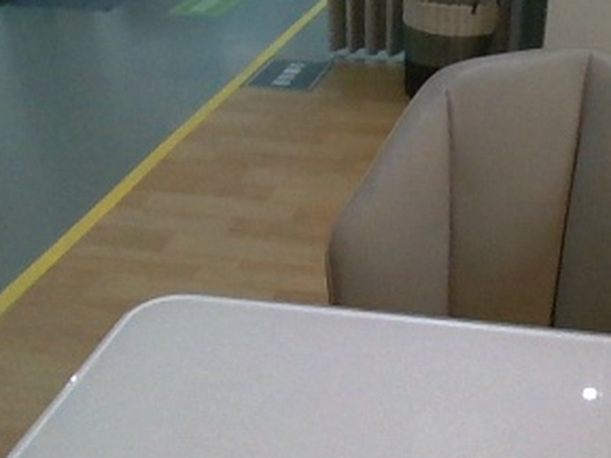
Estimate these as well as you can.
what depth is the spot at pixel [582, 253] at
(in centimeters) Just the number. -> 81.2
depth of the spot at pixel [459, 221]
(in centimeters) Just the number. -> 83.3
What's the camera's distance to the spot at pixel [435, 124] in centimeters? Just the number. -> 81.4
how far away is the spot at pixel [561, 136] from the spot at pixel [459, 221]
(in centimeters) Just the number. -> 12.8
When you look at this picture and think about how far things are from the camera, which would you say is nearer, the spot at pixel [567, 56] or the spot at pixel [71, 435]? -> spot at pixel [71, 435]
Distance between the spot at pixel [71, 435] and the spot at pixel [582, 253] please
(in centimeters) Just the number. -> 49.2
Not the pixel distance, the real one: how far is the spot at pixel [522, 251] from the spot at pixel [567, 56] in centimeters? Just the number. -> 19.2
